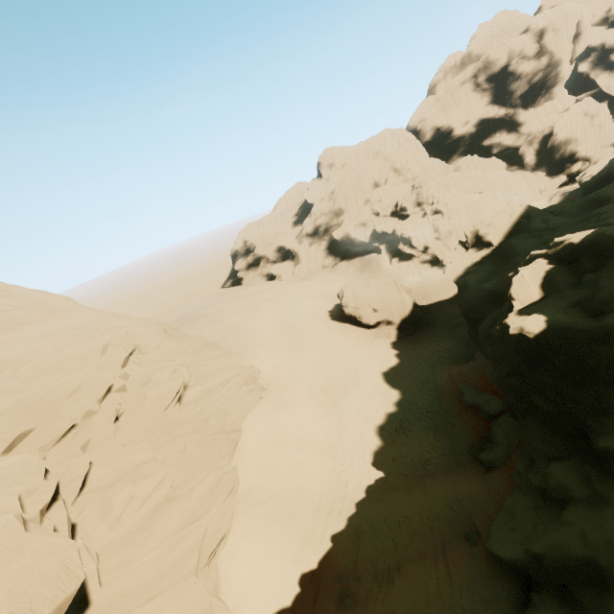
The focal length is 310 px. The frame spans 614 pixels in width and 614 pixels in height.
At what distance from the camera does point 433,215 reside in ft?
176

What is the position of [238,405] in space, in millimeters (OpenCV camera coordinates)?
(-5003, 7172, 22391)

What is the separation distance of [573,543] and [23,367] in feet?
71.9

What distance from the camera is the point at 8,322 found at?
17.8 meters

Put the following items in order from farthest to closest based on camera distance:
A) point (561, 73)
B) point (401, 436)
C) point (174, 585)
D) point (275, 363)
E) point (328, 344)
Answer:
point (561, 73), point (328, 344), point (275, 363), point (401, 436), point (174, 585)

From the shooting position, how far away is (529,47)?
242 feet

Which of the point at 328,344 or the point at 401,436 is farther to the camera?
the point at 328,344

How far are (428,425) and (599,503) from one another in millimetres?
11956

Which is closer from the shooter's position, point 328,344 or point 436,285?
point 328,344

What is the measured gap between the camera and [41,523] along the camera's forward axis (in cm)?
778

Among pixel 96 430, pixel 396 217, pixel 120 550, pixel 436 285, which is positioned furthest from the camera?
pixel 396 217

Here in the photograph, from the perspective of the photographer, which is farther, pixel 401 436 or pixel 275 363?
pixel 275 363

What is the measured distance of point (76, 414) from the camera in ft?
41.2

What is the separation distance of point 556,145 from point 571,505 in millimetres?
93312

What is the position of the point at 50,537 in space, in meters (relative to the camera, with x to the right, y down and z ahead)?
(-5.31, 4.78, 6.36)

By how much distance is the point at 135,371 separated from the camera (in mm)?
18641

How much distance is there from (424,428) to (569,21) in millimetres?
101209

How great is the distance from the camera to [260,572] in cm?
1298

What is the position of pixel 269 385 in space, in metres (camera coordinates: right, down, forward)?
(-3.45, 7.13, 27.98)

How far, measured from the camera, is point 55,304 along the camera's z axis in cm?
2406

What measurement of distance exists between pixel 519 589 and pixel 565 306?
10.8 metres

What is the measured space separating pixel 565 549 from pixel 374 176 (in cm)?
7440

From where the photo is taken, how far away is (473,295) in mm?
22641
